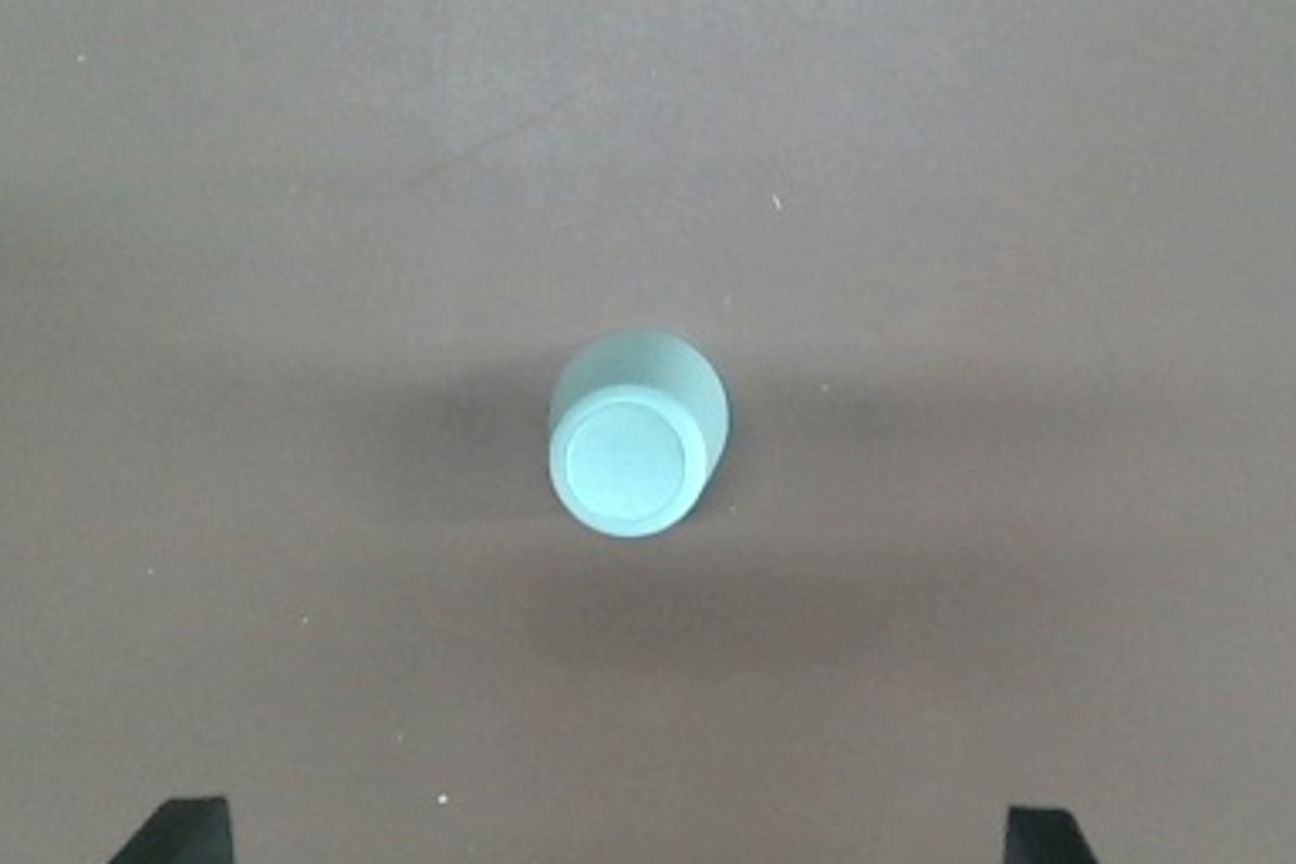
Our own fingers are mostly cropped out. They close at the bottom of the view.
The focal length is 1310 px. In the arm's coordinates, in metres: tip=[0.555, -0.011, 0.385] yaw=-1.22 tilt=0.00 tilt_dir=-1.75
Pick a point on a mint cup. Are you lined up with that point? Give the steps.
Mint cup: at (639, 433)
Spot straight below the gripper: (678, 431)
Offset right in the image ≈ -0.013 m
Offset up in the image ≈ -0.001 m
Image right, in the arm's axes = (cos(yaw), sin(yaw)) = (cos(-1.22), sin(-1.22)) = (0.344, -0.939)
Image up, in the arm's axes = (-sin(yaw), cos(yaw)) = (0.939, 0.344)
Move = offset right · image right + offset up · image up = -0.013 · (0.344, -0.939) + (-0.001) · (0.939, 0.344) = (-0.005, 0.012) m
Goal = tip + move = (0.555, -0.011) + (-0.005, 0.012) = (0.550, 0.001) m
Length of the move = √((-0.005)² + 0.012²) = 0.013 m
Lined up (within 0.02 m)? 0.013 < 0.02, so yes
